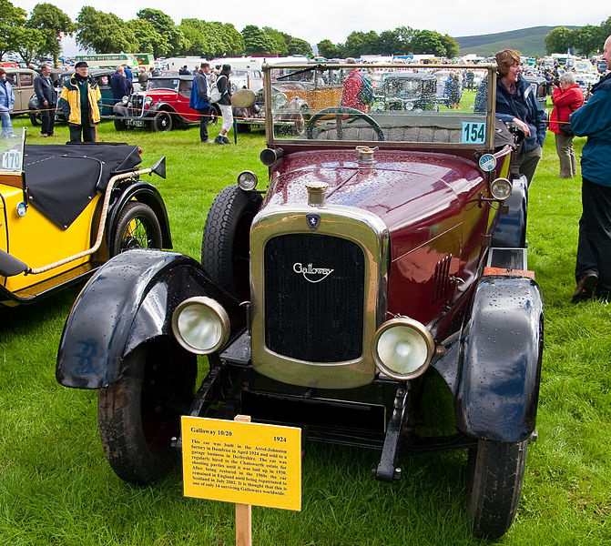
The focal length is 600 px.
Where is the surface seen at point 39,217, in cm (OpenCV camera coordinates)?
(-194, -41, 439)

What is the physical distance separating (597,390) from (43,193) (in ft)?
13.1

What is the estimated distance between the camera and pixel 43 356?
13.5 feet

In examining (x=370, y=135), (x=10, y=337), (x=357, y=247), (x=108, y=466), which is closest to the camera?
(x=357, y=247)

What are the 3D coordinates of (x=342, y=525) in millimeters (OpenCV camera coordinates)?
(159, 1078, 2568)

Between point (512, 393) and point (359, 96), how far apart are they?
87.0 inches

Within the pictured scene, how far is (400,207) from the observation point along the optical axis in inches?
110

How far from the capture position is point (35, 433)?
10.7 ft

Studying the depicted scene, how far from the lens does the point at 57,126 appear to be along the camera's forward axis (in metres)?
17.6

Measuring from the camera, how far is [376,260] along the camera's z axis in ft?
8.01

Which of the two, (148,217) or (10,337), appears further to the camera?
(148,217)

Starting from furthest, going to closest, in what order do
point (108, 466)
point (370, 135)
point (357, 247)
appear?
1. point (370, 135)
2. point (108, 466)
3. point (357, 247)

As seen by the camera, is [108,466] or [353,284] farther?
[108,466]

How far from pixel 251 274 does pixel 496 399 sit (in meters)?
1.11

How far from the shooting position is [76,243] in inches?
187

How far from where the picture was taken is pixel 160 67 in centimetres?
4222

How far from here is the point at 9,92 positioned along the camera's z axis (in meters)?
13.5

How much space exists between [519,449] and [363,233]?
3.35 ft

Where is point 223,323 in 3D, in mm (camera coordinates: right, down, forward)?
(-348, 215, 2559)

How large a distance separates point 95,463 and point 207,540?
835 millimetres

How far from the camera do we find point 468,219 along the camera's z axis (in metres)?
3.44

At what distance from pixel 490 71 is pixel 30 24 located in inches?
2745

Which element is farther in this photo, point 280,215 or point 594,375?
point 594,375
